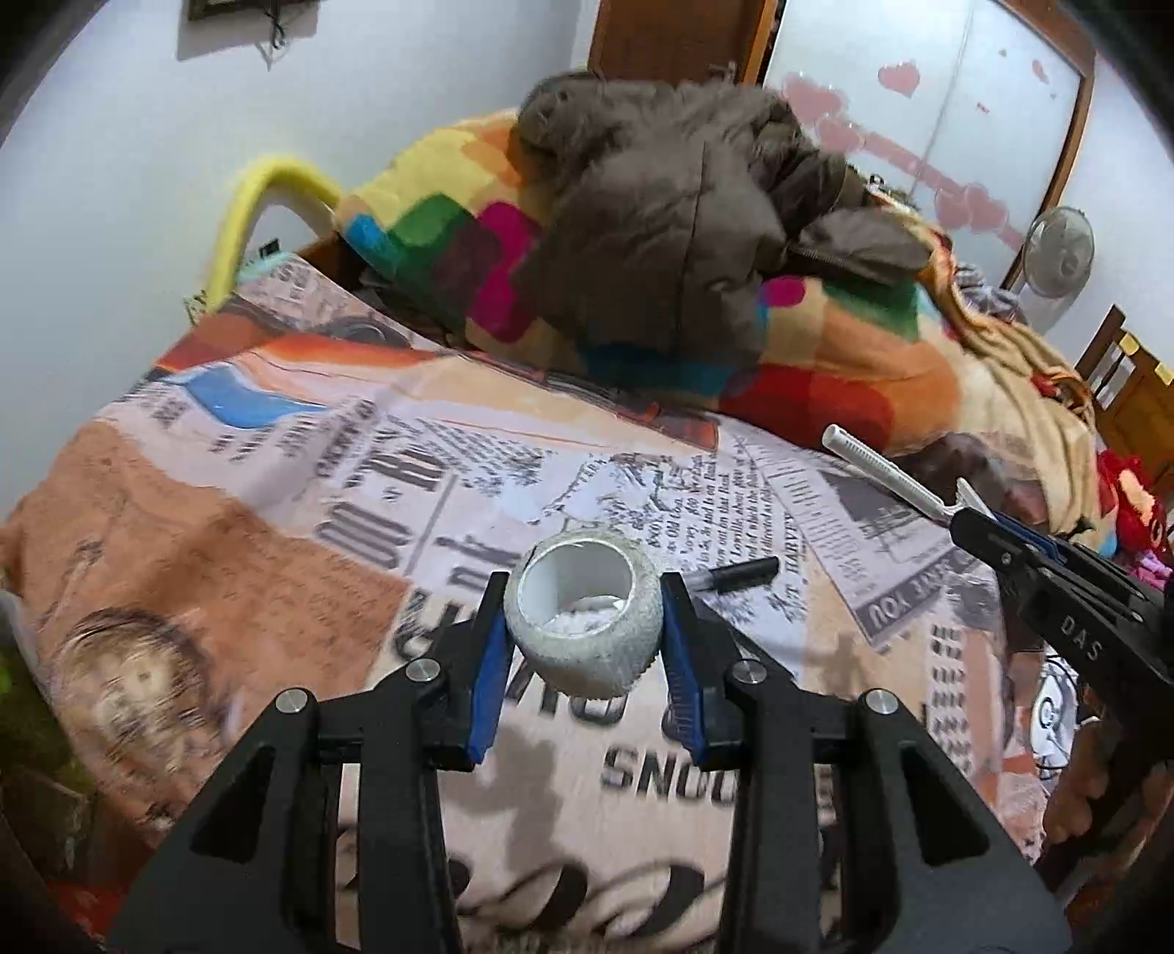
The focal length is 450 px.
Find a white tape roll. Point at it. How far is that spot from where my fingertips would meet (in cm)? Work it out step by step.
Where the fingertips would meet: at (586, 591), depth: about 13.1 cm
White tape roll: at (585, 610), depth: about 12.2 cm
Ahead = object depth - fingertip depth = 12.2 - 13.1 = -0.9 cm
Right of the fingertips: about 0.0 cm
Down from the fingertips: about 0.3 cm
Straight-line distance = sqrt(ahead^2 + right^2 + down^2) = sqrt((-0.9)^2 + 0.0^2 + 0.3^2) = 0.9 cm
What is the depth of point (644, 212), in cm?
26.2
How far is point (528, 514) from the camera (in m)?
0.26
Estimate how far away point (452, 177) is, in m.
0.47
